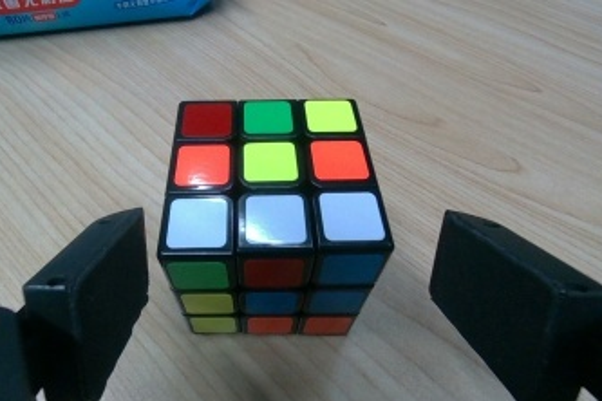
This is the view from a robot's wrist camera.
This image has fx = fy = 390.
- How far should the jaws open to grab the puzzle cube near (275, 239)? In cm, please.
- Approximately 4.7 cm.
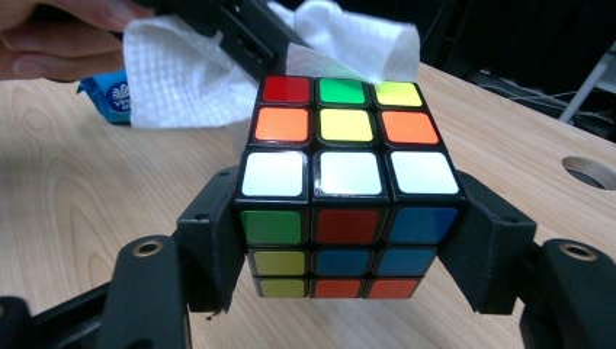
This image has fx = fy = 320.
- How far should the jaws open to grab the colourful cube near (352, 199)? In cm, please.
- Approximately 5.5 cm.
